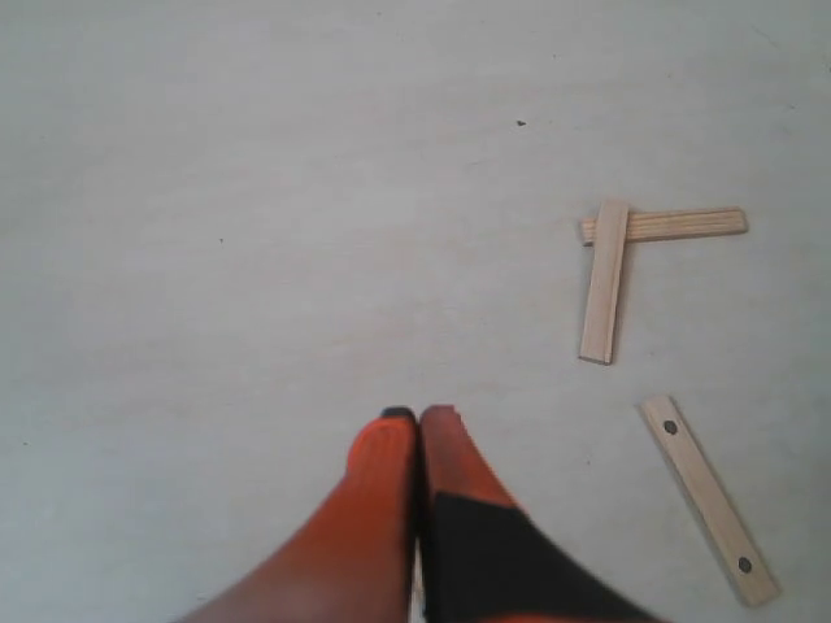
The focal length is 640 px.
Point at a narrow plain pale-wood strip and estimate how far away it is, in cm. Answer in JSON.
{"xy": [755, 583], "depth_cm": 33.2}
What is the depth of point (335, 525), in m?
0.08
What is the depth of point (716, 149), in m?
0.46
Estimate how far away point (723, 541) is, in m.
0.34
